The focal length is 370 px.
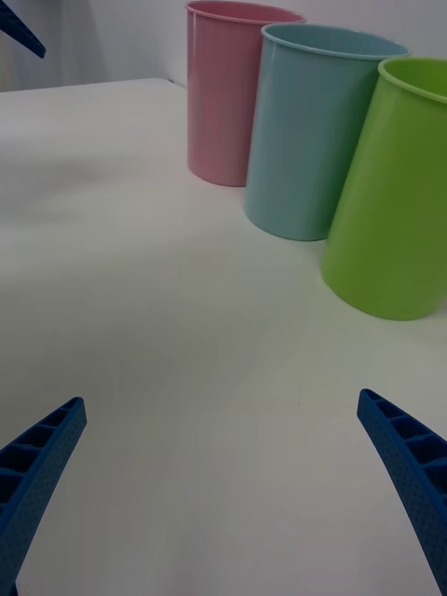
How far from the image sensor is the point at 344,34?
17.83 inches

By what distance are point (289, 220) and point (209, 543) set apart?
37.3cm

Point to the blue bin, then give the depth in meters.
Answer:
[312,131], 0.398 meters

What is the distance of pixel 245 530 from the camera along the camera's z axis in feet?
0.829

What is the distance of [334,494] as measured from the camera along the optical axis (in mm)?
274

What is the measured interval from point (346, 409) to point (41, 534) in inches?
10.02

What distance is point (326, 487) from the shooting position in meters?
0.277

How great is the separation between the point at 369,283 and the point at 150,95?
0.756 m

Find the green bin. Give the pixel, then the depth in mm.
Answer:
[401, 187], 318 mm

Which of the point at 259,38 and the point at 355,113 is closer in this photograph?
the point at 355,113

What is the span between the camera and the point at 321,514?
26.4 centimetres

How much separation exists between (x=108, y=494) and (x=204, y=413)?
94 mm

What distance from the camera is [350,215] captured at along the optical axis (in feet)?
1.239

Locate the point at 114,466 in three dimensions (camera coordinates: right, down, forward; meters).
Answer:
(-0.080, 0.126, 0.276)

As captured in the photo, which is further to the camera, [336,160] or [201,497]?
[336,160]

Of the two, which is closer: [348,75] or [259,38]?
[348,75]

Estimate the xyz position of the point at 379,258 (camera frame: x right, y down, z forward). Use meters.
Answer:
(0.160, -0.042, 0.365)

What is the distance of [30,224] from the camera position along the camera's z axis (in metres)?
0.478

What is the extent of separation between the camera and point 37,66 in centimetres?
194.4
